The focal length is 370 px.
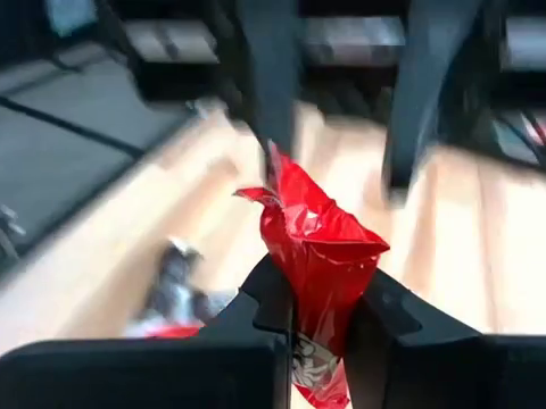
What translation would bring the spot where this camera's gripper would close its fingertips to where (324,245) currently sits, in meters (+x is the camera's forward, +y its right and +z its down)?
(-0.040, -0.005, -0.010)

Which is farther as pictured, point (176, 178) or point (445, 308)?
point (176, 178)

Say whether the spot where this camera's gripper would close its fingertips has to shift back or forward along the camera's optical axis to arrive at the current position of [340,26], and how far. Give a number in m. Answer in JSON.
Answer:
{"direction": "forward", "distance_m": 0.021}

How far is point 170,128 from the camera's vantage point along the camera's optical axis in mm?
472

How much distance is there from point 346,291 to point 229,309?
0.077 ft

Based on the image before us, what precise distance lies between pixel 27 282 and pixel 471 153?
1.784ft

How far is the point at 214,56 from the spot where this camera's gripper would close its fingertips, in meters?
0.089

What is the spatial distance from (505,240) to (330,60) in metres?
0.355

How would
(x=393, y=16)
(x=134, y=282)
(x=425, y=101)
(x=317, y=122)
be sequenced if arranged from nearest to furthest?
(x=425, y=101), (x=393, y=16), (x=134, y=282), (x=317, y=122)

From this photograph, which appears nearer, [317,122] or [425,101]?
[425,101]

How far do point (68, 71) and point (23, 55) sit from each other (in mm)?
237

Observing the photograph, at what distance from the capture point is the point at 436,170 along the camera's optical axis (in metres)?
0.476

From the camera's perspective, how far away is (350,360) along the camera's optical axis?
0.270ft

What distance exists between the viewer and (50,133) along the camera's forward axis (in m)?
1.820

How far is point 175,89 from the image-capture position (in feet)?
0.521

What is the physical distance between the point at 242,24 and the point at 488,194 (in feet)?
1.445

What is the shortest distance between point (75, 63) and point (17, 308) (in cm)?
261.1

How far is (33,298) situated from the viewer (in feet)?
0.908

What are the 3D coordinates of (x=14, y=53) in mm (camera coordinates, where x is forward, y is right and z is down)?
(2127, -1458, -850)

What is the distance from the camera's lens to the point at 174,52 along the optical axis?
5.70 inches

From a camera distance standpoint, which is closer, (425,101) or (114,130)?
(425,101)

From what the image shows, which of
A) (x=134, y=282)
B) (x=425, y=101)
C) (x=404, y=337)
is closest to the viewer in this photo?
(x=404, y=337)

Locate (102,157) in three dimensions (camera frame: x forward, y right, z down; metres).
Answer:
(1.724, -0.778, -0.216)

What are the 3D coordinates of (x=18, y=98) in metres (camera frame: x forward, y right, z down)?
(2.021, -1.360, -0.570)

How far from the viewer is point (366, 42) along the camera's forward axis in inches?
4.99

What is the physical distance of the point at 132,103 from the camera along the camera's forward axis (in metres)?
2.123

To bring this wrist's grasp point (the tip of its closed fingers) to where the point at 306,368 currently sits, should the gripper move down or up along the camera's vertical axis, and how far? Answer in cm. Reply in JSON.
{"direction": "down", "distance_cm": 1.9}
